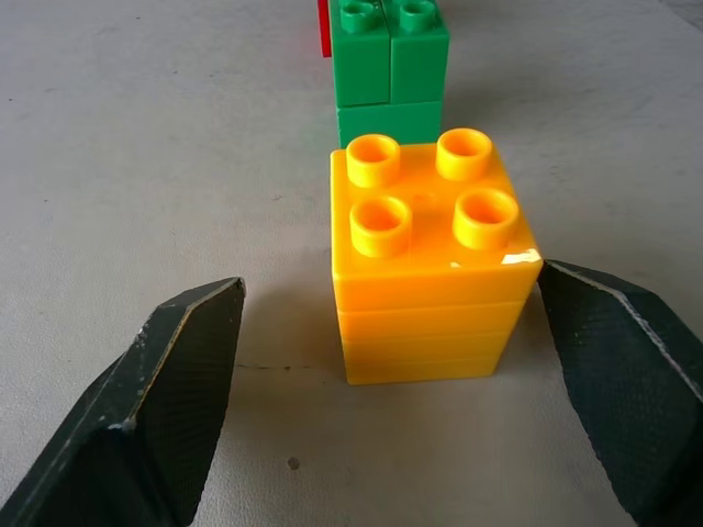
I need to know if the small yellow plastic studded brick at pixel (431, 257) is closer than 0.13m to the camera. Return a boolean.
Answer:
True
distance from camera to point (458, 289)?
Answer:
0.070m
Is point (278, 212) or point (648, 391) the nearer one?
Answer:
Point (648, 391)
